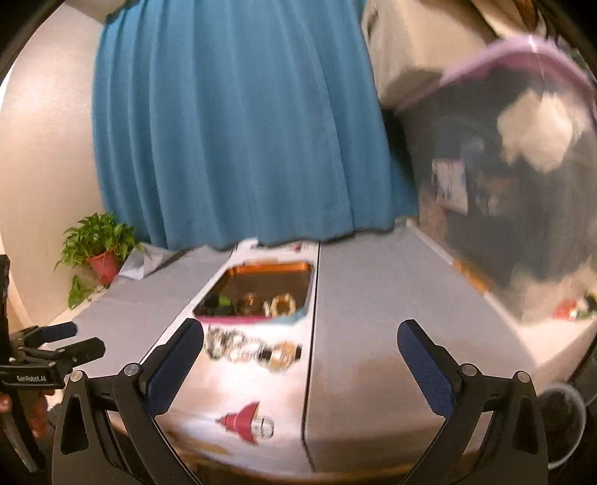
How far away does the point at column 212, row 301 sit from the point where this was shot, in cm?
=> 46.8 centimetres.
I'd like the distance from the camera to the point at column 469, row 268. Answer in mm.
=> 423 millimetres.
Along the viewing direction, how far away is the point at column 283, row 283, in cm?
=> 56.9 centimetres.
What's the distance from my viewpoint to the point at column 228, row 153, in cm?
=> 75.4 centimetres.
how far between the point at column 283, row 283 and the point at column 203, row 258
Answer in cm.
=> 43.4 centimetres.
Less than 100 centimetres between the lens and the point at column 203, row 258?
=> Yep.
